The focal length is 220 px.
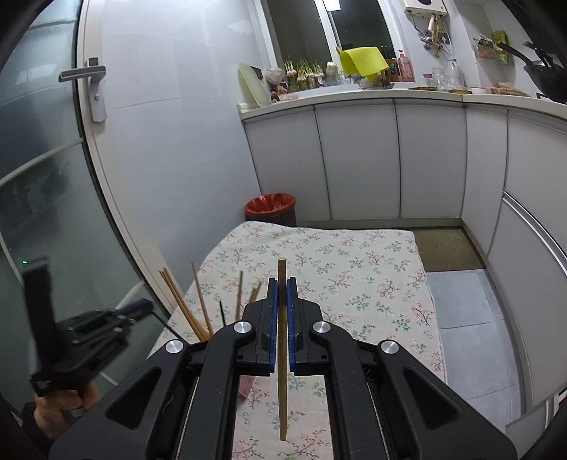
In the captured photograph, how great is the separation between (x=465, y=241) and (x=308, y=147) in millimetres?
1026

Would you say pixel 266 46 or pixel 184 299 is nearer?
pixel 184 299

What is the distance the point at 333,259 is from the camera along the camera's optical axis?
584 mm

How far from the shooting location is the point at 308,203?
49.01 inches

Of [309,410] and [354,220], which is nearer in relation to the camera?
[309,410]

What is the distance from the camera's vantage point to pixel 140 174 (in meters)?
0.552

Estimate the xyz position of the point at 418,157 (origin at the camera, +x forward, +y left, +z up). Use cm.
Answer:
(90.4, -68.0, 36.9)

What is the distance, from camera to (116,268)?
0.385 metres

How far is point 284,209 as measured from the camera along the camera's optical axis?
1.010 metres

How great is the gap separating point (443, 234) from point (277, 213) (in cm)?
94.5

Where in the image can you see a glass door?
[43,177]

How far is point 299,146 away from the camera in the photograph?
3.558ft

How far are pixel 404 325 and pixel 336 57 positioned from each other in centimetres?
174.8

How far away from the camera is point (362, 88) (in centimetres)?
117.3

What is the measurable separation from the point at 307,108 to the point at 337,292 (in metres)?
0.893

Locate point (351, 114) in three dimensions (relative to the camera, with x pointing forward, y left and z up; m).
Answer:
(0.912, -0.328, 0.567)

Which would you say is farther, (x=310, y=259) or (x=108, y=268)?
(x=310, y=259)

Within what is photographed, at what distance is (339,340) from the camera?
0.235 feet
